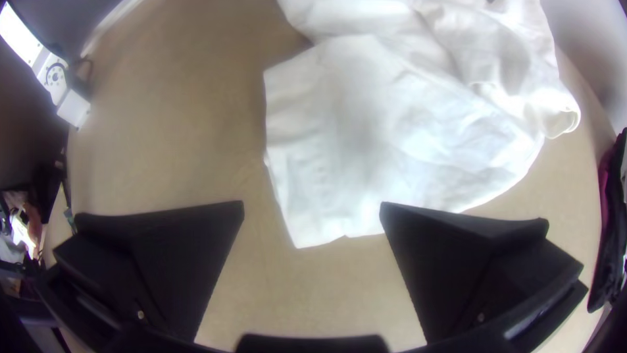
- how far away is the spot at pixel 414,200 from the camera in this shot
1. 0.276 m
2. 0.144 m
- 2.
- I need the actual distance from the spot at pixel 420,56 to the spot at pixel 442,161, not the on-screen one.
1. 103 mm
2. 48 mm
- 1.
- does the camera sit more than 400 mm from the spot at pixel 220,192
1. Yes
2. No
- 2.
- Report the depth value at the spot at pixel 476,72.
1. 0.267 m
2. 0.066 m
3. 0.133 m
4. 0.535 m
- 3.
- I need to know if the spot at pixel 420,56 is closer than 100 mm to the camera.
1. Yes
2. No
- 2.
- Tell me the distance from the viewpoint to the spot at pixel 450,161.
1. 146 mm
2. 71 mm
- 1.
